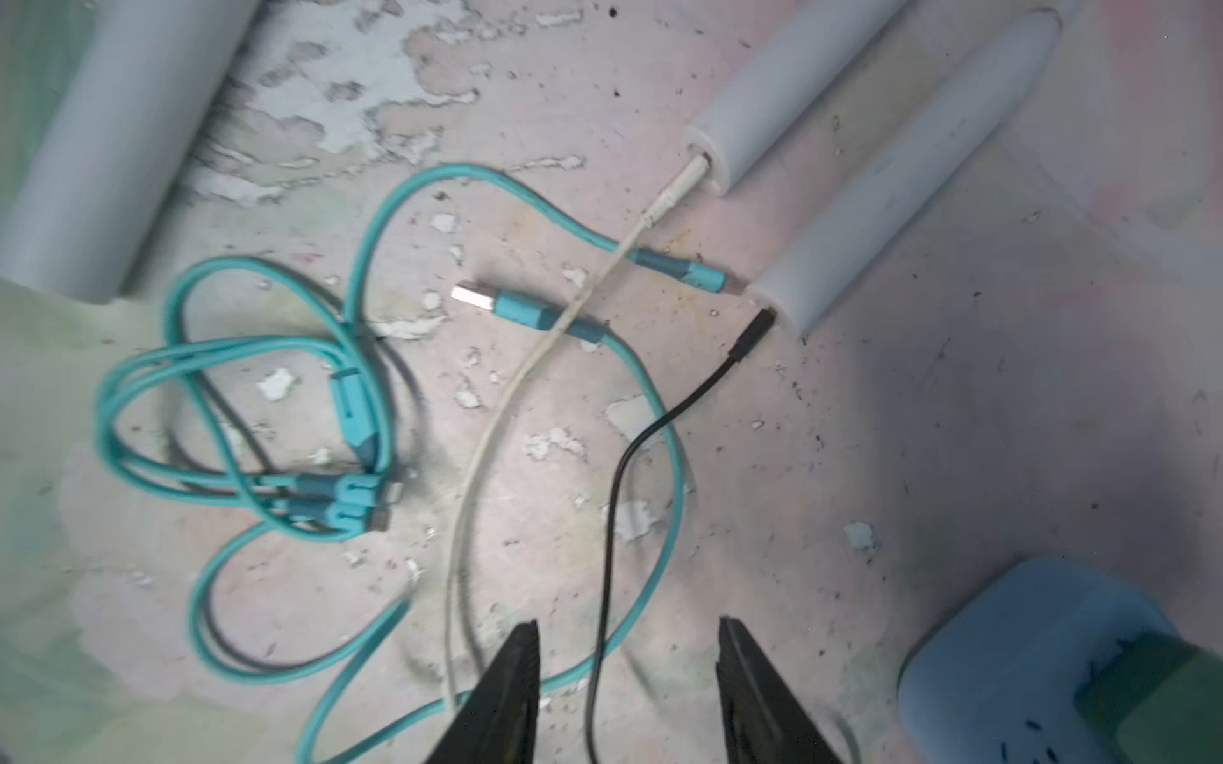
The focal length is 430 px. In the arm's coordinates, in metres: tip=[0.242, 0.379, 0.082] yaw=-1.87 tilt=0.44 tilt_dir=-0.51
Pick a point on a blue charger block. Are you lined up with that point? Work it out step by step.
Blue charger block: at (991, 682)
Going straight down, the gripper lands at: (602, 534)
Gap right in the picture ≈ 0.136 m
Gap up in the picture ≈ -0.045 m
Picture right, in the arm's axes = (cos(yaw), sin(yaw)) = (cos(-1.87), sin(-1.87)) = (-0.295, -0.956)
Picture up, in the arm's axes = (-sin(yaw), cos(yaw)) = (0.956, -0.295)
Move = gap right × picture right + gap up × picture up = 0.136 × (-0.295, -0.956) + (-0.045) × (0.956, -0.295) = (-0.083, -0.117) m
Target = tip + move = (0.242, 0.379) + (-0.083, -0.117) = (0.159, 0.262) m
Distance to move = √((-0.083)² + (-0.117)²) = 0.143 m
Lined up (within 0.02 m)? 0.143 ≥ 0.02, so no
